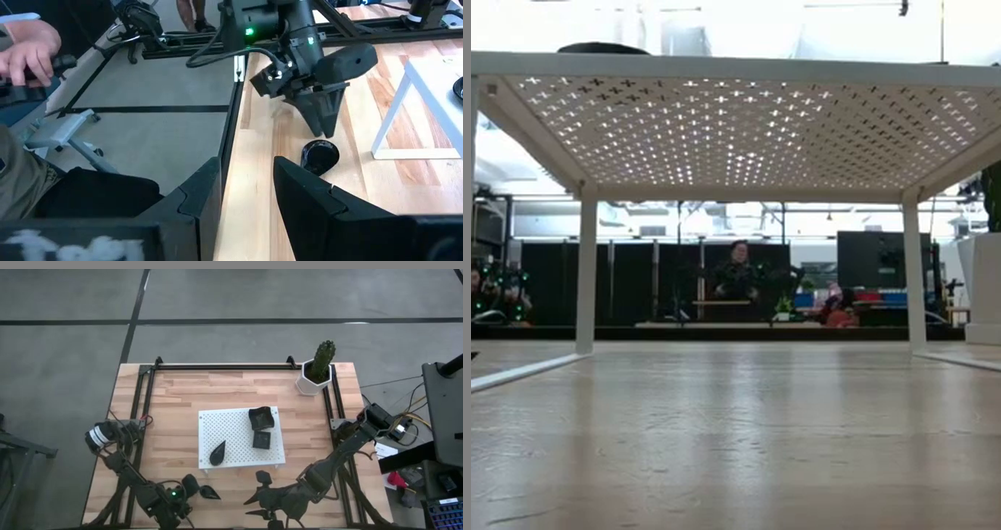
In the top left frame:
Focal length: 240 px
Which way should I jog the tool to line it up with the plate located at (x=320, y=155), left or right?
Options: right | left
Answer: right
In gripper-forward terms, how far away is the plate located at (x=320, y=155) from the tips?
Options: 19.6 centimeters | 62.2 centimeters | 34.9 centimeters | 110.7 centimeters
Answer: 19.6 centimeters
